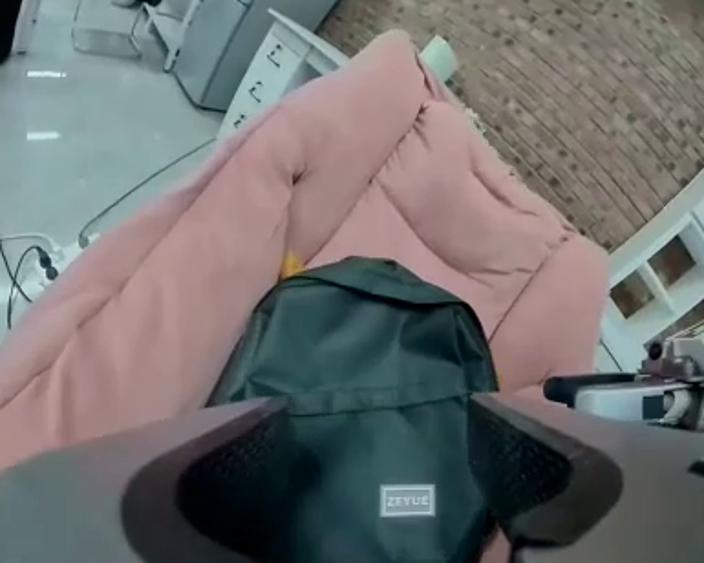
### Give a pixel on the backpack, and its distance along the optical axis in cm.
(x=370, y=434), 23.9 centimetres

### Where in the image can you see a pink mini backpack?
This image doesn't seem to have a pink mini backpack in it.

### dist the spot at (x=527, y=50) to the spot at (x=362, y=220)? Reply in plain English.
Around 131.3 centimetres, point to point.

